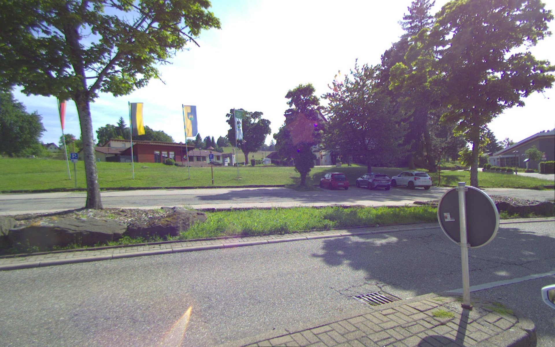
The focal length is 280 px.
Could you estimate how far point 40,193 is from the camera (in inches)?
732

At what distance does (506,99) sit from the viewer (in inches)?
433

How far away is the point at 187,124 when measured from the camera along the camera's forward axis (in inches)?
1107

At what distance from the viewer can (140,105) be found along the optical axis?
26450 mm

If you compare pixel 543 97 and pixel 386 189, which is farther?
pixel 386 189

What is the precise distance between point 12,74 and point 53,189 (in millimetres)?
19413

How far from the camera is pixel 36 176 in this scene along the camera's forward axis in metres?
23.9

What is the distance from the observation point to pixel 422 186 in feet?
86.9

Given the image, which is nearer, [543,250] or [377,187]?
[543,250]

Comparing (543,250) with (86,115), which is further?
(86,115)

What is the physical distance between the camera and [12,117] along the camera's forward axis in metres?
58.1

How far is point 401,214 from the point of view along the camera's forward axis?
9389mm

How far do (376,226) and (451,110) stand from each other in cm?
902

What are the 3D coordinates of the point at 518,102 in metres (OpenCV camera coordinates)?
(9.26, -2.73, 11.02)

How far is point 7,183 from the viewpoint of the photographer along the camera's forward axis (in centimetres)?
2176

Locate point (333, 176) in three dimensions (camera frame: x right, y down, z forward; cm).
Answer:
(466, 10, 2448)

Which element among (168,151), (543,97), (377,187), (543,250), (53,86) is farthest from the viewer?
(168,151)

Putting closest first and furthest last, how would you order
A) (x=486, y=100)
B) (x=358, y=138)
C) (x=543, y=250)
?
(x=543, y=250), (x=486, y=100), (x=358, y=138)

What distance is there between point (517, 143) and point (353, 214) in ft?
297

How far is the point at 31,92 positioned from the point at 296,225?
6.76 m

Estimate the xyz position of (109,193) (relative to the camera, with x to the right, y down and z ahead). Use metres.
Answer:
(-11.08, 1.15, 18.57)

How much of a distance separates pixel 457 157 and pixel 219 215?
11.5 m

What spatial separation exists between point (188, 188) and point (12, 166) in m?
24.2
